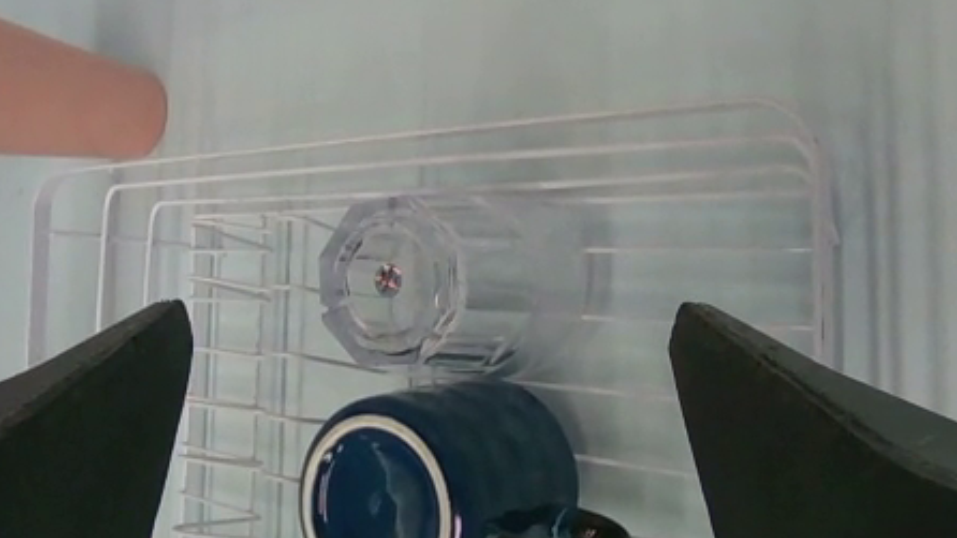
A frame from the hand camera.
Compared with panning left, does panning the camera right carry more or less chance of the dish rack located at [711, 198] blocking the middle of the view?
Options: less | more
more
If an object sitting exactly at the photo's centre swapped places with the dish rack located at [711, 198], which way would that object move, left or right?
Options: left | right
right
